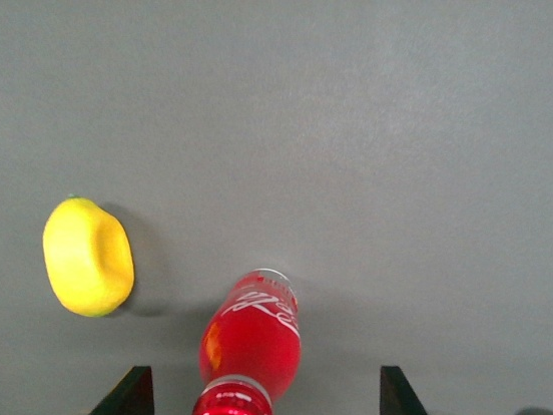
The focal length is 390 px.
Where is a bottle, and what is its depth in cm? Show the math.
Location: (251, 348)
Edge pixels: (199, 359), (287, 388)
Size in pixels = √((287 - 199)² + (388 - 359)²) = 93 px
Real size ≈ 3.8 cm
Distance from the camera = focal length × real size / size in pixels = 390 × 3.8 / 93 = 15.9 cm
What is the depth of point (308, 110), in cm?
28.5
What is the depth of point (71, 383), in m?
0.30
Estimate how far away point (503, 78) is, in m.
0.28
